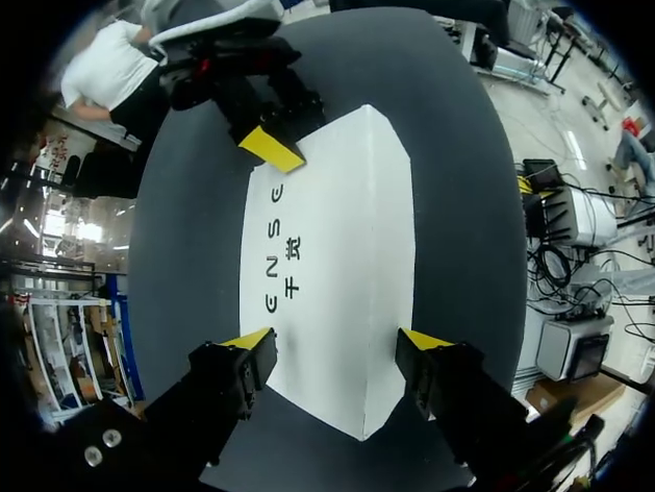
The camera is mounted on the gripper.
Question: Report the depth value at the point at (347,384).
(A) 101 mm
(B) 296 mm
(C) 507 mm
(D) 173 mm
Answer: A

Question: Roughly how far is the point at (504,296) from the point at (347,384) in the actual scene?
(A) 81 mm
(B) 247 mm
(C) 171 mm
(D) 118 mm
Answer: C

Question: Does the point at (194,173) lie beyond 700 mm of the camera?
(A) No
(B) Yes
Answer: A

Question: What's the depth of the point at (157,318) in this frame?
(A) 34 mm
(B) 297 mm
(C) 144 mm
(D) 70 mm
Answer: B

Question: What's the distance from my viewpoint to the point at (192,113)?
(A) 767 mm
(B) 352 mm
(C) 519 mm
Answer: B

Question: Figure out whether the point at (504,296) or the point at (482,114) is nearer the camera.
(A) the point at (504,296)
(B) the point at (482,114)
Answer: A

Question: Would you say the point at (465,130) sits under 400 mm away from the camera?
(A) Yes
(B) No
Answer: A

